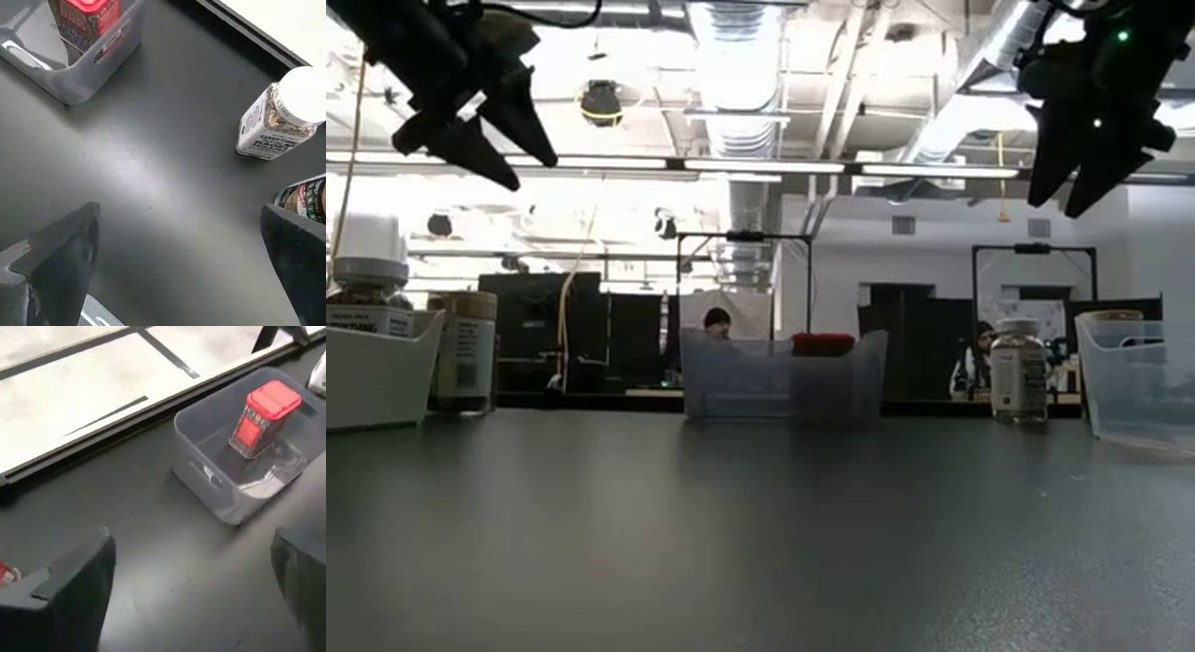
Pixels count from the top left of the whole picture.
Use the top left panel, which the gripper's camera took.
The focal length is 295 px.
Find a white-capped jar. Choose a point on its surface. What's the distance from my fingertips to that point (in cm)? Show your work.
Where the fingertips would meet: pixel (181, 216), depth ≈ 10.9 cm
White-capped jar: pixel (286, 112), depth ≈ 21.5 cm
Forward = object depth − fingertip depth = 21.5 − 10.9 = 10.6 cm
Right of the fingertips ≈ 8.7 cm
Down from the fingertips ≈ -5.8 cm
Distance = √(forward² + right² + down²) = √(10.6² + 8.7² + (-5.8)²) = 14.9 cm
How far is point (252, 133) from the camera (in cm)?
26.7
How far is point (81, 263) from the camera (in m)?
0.088
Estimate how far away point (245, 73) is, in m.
0.339
